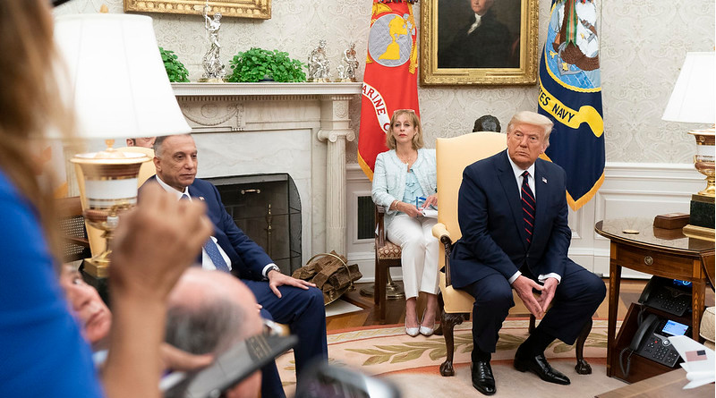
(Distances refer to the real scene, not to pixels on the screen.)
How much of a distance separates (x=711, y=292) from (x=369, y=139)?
274 centimetres

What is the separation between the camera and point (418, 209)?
4617 millimetres

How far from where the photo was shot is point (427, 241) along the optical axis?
4398 millimetres

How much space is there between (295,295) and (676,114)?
2106 millimetres

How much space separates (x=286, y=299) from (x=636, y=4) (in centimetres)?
397

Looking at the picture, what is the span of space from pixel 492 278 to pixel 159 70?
214 centimetres

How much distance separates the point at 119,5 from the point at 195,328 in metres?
4.27

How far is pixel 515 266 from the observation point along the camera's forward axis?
3588 millimetres

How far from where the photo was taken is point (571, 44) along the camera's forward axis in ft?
16.9

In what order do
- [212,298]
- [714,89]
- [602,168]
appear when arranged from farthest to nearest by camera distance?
[602,168], [714,89], [212,298]

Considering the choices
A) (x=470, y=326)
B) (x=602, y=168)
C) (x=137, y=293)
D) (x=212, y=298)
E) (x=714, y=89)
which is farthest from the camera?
(x=602, y=168)

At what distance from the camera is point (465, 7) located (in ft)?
18.2

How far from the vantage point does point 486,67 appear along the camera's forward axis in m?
5.65

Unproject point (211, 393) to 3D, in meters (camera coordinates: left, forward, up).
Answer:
(0.17, 0.81, -0.23)

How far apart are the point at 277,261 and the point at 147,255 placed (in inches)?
184

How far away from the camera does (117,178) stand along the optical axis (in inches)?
72.5

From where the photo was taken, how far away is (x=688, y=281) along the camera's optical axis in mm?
3279

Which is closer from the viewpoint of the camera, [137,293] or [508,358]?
[137,293]

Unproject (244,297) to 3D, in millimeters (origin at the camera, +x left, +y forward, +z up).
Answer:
(153, 926, -133)

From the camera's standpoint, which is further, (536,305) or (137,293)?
(536,305)

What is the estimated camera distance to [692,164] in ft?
18.0

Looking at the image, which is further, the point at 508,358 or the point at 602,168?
the point at 602,168

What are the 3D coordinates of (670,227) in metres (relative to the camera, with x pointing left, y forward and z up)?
(-1.68, 3.68, -0.15)
